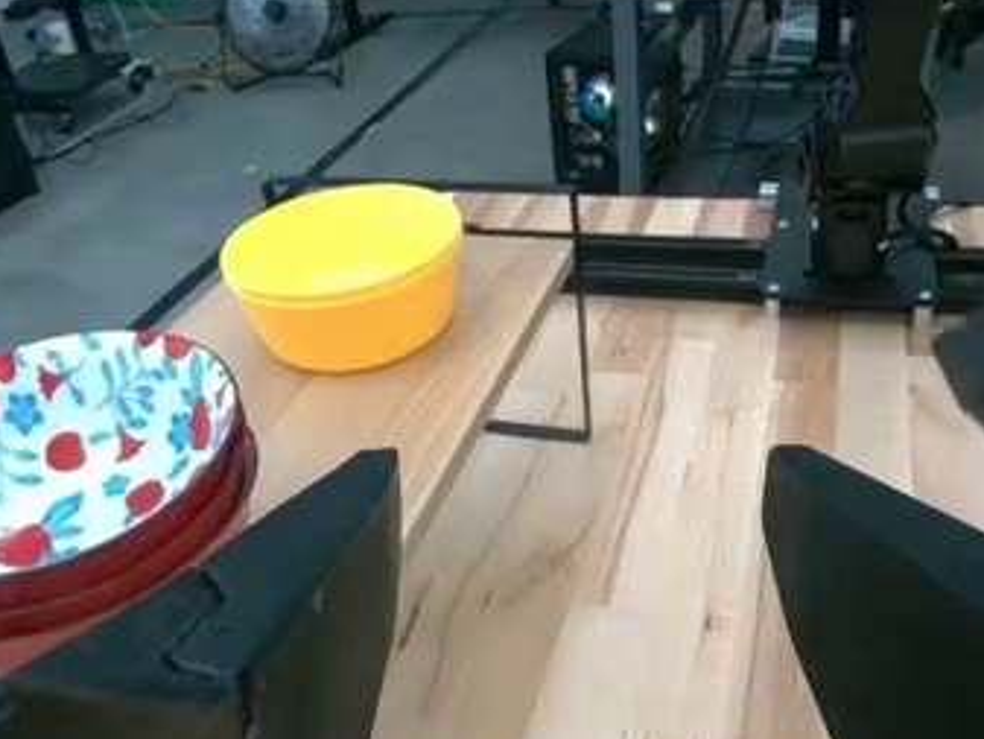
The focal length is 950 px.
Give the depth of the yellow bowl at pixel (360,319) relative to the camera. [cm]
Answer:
Around 43.0 centimetres
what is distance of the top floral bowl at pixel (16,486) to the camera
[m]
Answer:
Around 0.335 metres
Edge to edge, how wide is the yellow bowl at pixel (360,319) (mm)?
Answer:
Around 101 millimetres
